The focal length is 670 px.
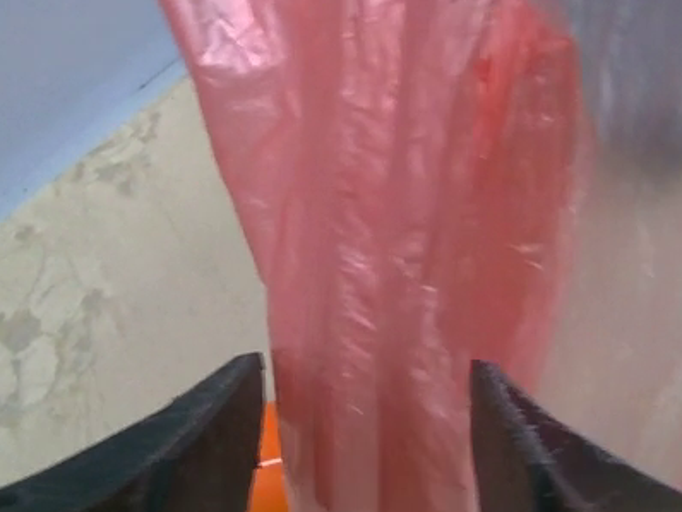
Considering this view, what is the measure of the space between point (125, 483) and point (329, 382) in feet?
0.27

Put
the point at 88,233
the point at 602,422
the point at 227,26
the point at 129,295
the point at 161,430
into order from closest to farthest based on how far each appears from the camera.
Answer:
the point at 161,430
the point at 227,26
the point at 602,422
the point at 129,295
the point at 88,233

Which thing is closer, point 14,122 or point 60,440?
point 60,440

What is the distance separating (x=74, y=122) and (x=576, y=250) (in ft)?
1.22

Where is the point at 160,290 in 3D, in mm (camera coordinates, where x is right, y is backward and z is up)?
(-111, -424, -21)

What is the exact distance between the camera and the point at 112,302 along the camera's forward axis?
1.395 feet

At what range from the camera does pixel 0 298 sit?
44.2cm

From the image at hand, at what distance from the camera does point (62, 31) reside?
480 mm

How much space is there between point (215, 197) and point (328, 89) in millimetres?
294

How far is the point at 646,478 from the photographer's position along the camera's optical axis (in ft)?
0.28

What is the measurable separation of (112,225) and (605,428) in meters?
0.33

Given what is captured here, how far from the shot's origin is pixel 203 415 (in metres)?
0.11

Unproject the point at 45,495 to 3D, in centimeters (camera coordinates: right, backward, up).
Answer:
(-3.4, -7.9, -2.7)

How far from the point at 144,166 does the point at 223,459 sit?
39.9cm

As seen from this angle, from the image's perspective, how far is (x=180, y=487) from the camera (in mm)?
89

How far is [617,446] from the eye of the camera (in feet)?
1.06

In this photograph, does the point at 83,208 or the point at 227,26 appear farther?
the point at 83,208

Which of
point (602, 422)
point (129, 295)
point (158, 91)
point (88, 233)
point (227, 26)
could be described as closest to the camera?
point (227, 26)

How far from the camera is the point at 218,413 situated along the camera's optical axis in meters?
0.11

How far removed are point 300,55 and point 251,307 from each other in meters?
0.25

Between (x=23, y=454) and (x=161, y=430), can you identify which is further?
(x=23, y=454)

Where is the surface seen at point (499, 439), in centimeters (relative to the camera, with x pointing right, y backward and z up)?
(2.4, -9.9, -2.8)

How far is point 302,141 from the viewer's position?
0.554 feet
